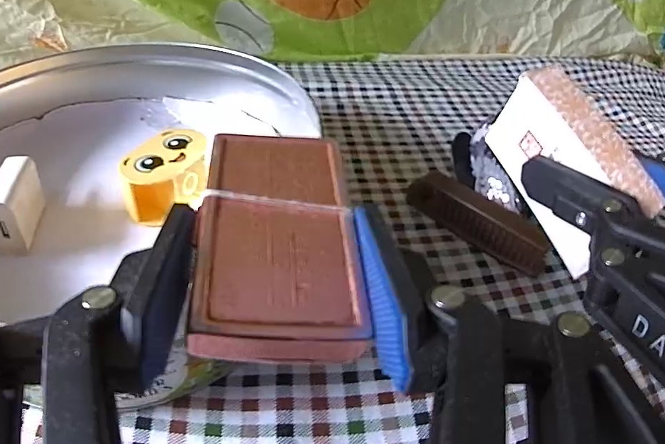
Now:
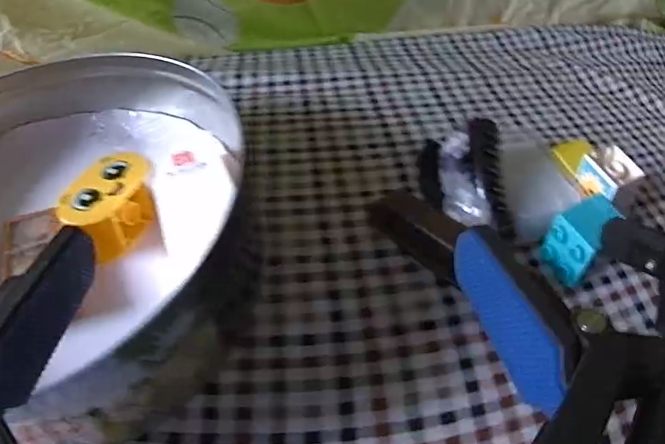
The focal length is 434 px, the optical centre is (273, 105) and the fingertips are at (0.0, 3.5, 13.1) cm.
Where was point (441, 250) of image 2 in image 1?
[478, 221]
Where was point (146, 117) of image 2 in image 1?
[196, 106]
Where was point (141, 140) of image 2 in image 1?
[191, 126]
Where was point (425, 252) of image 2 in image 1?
[458, 224]
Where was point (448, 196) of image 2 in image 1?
[479, 178]
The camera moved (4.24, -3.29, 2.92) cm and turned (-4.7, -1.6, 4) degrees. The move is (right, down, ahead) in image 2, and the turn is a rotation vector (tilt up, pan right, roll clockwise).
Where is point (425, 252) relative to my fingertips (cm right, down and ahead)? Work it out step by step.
Same point in image 1: (458, 224)
Lens distortion: significant, but it mostly cancels in the depth
Corrected for the turn = (458, 224) rotated by (4.7, 1.6, -4) degrees = (476, 174)
Disparity in y = 174 - 252 = -78 px
Pixels from centre = 174 - 105 = 69 px
Depth = (focal length × move down - pixels from centre × move ahead) / disparity = (434 × (-3.29) - 69 × 2.92) / (-78) = (-1427.86 - 201.48) / (-78) = -1629.34 / (-78) = 20.9 cm
Right of the camera ≈ 8.0 cm
Down from the camera ≈ 7.7 cm
Offset = (right, down, depth) - fingertips = (8.0, 7.7, 20.9) - (0.0, 3.5, 13.1) = (8.0, 4.2, 7.8) cm
Between the fingers? no
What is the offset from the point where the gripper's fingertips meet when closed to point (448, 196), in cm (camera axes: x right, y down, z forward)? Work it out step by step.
Same point in image 1: (479, 178)
Lens distortion: significant, but it mostly cancels in the depth
Corrected for the turn = (479, 178) rotated by (4.7, 1.6, -4) degrees = (495, 128)
Disparity in y = 128 - 196 = -68 px
Pixels from centre = 128 - 105 = 23 px
Depth = (focal length × move down - pixels from centre × move ahead) / disparity = (434 × (-3.29) - 23 × 2.92) / (-68) = (-1427.86 - 67.16) / (-68) = -1495.02 / (-68) = 22.0 cm
Right of the camera ≈ 9.6 cm
Down from the camera ≈ 5.0 cm
Offset = (right, down, depth) - fingertips = (9.6, 5.0, 22.0) - (0.0, 3.5, 13.1) = (9.6, 1.5, 8.9) cm
Between the fingers? no
